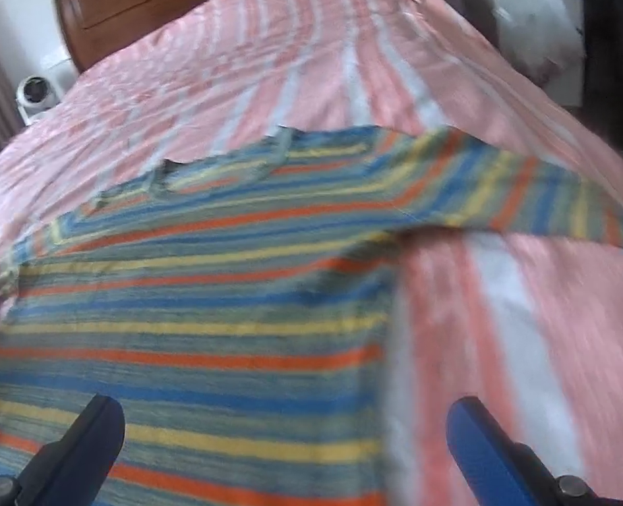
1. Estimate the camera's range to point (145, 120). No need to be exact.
29 inches
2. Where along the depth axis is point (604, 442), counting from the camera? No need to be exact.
5 inches
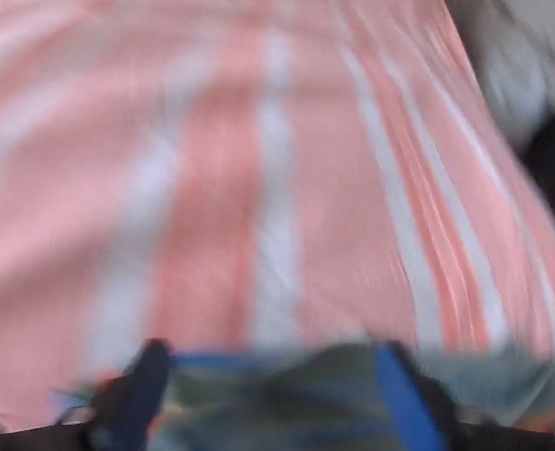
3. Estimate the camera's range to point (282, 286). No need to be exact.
7 inches
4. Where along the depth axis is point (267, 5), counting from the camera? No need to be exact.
19 inches
